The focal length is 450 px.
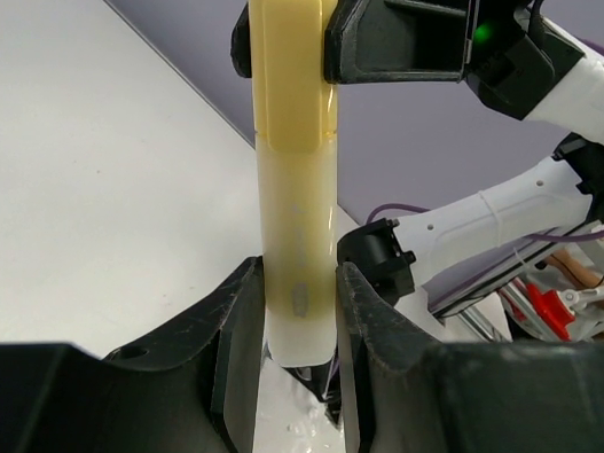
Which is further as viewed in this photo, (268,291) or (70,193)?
(70,193)

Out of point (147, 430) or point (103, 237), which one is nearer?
point (147, 430)

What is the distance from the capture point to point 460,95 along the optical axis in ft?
2.232

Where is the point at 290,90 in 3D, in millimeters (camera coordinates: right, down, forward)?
(-3, -35, 116)

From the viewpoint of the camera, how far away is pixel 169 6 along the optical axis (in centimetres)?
70.4

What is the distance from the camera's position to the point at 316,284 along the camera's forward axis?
0.463 ft

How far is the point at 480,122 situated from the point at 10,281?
64.3 centimetres

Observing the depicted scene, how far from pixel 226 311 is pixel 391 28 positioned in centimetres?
10.1

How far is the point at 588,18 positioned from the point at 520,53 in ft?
1.528

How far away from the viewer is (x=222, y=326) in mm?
90

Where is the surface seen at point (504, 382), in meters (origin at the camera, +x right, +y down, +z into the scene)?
(0.015, 0.011, 0.032)

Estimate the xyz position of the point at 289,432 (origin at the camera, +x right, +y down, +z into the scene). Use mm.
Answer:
(-12, 193, 421)

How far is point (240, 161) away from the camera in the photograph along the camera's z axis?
66.4 cm

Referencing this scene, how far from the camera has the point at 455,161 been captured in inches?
28.59

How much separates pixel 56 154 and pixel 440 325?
0.673 metres

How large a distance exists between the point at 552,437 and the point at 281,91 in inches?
4.02

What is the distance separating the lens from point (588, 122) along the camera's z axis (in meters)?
0.348

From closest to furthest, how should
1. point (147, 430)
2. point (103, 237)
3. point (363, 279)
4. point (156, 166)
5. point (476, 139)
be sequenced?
point (147, 430), point (363, 279), point (103, 237), point (156, 166), point (476, 139)

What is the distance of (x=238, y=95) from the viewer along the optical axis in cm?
74.6

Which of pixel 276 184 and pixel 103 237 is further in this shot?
pixel 103 237

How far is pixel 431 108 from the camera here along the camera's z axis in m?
0.697

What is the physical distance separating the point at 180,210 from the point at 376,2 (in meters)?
0.408

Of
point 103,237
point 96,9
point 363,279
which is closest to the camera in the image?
point 363,279
